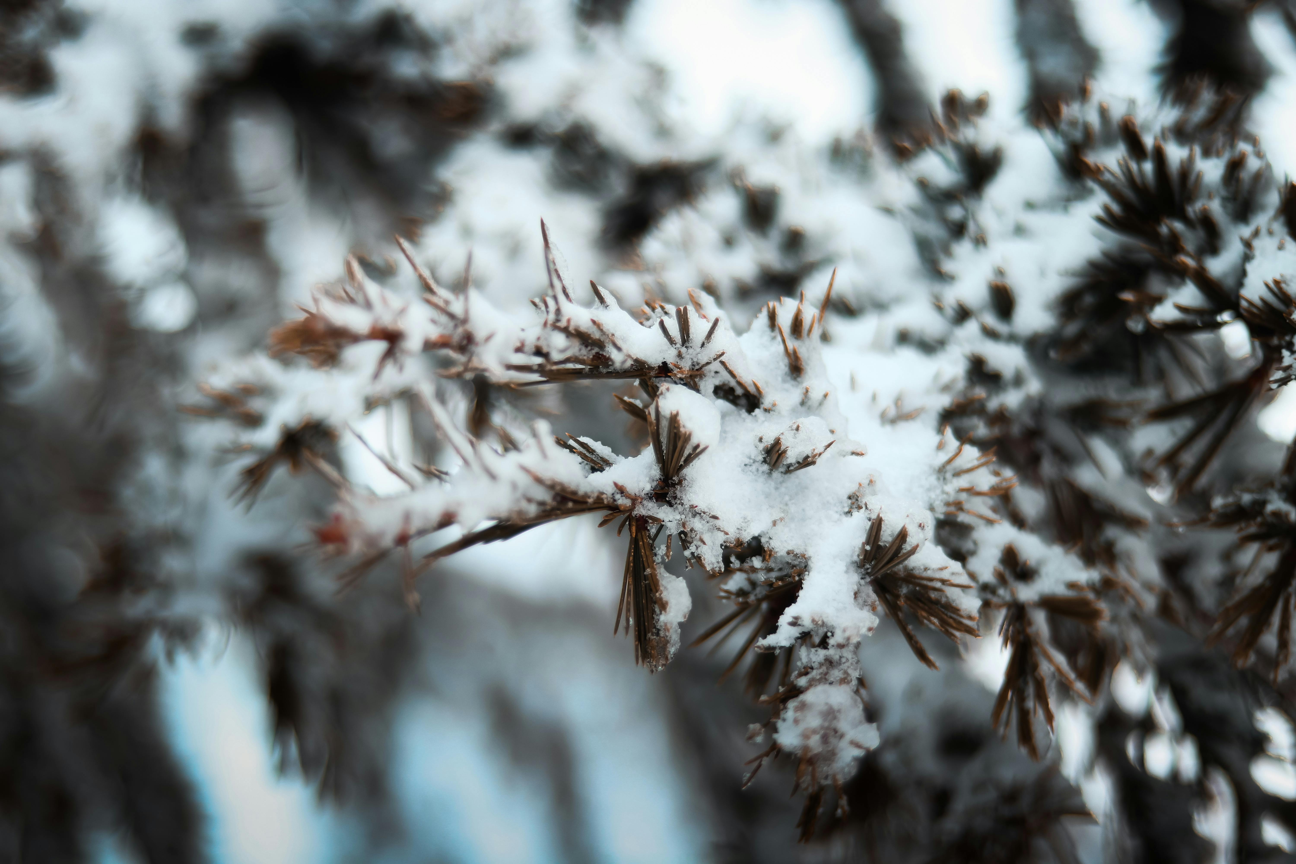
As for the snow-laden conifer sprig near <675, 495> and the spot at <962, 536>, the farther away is the spot at <962, 536>.
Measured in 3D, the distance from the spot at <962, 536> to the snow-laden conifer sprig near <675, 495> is 89 mm.
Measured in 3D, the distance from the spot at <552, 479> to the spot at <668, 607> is 38 mm.
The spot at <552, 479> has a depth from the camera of 143 mm.
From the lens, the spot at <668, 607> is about 155 mm away.
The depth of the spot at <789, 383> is 176 mm.
